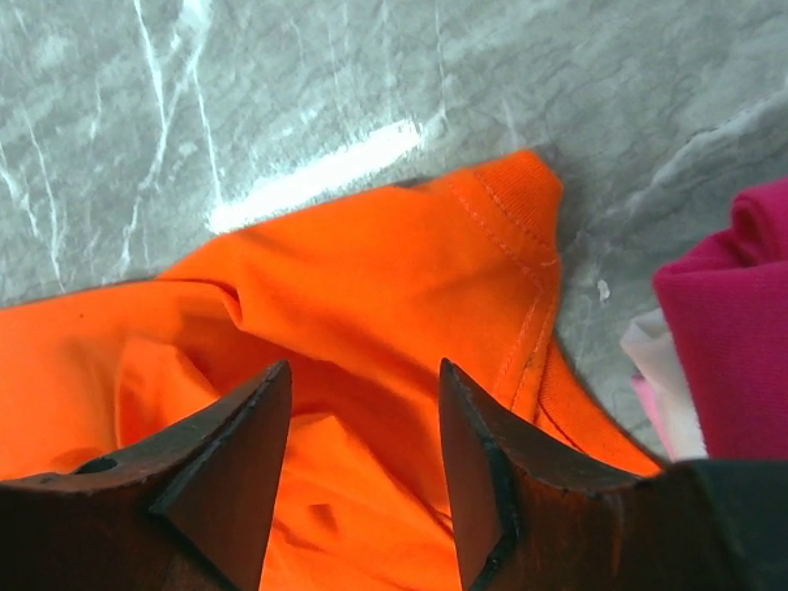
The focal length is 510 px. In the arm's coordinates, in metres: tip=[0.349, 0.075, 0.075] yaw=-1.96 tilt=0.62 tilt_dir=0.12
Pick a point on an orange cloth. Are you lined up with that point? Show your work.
Orange cloth: pixel (363, 287)
Going straight down, the gripper lands at: (409, 321)
Error right in the picture ≈ -0.018 m
Error up in the picture ≈ 0.011 m
Picture right, in the arm's axes = (cos(yaw), sin(yaw)) = (cos(-1.96), sin(-1.96)) = (-0.379, -0.925)
Picture up, in the arm's axes = (-sin(yaw), cos(yaw)) = (0.925, -0.379)
Move = error right × picture right + error up × picture up = -0.018 × (-0.379, -0.925) + 0.011 × (0.925, -0.379) = (0.017, 0.012) m
Goal = tip + move = (0.349, 0.075) + (0.017, 0.012) = (0.366, 0.087) m
Length of the move = √(0.017² + 0.012²) = 0.021 m
Lined up (within 0.02 m)? 0.021 ≥ 0.02, so no
